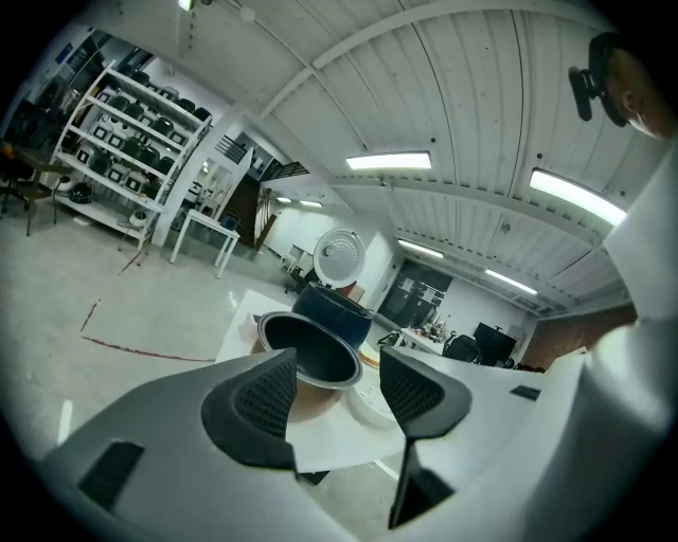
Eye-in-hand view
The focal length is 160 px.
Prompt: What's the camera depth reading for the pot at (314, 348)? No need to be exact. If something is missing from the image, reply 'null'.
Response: About 39 centimeters.

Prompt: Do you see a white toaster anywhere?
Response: No

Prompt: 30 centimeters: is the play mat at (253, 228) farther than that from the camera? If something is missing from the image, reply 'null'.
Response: null

